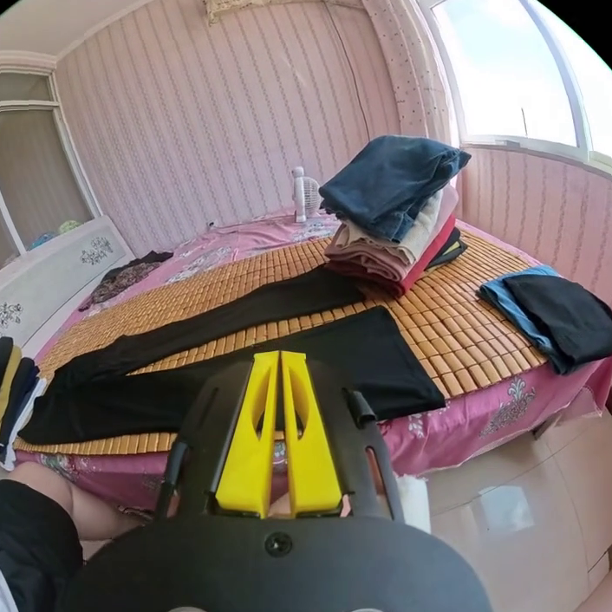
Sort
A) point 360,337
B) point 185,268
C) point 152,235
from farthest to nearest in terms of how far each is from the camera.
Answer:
point 152,235 > point 185,268 > point 360,337

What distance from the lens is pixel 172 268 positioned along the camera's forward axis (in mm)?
1328

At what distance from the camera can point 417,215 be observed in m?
0.491

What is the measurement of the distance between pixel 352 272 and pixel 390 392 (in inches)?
14.01

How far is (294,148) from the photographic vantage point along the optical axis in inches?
74.26

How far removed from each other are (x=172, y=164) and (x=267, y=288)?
1910mm

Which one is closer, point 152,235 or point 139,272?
point 139,272

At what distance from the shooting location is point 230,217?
2087mm

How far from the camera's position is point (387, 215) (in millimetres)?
492

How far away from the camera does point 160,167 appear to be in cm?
176.4

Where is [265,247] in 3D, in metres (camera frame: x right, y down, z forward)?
(-0.186, -0.280, 1.137)

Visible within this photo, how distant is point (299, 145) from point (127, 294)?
5.769 ft

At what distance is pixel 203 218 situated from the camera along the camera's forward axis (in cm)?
205.5

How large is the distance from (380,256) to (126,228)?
8.042 feet

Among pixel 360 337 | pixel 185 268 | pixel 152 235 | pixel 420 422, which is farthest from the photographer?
pixel 152 235

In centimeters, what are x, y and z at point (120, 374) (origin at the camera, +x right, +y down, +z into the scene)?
(-48.5, 16.0, 50.1)

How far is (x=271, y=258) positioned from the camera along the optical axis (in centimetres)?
97.3

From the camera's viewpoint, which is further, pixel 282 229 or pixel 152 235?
pixel 152 235

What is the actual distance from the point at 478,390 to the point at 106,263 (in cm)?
242.8

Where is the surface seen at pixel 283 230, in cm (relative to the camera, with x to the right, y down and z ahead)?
(-11.9, -43.5, 136.7)

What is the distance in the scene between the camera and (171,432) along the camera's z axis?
0.339 metres

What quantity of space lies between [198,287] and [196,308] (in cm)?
17.0

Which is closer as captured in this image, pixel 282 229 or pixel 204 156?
pixel 282 229
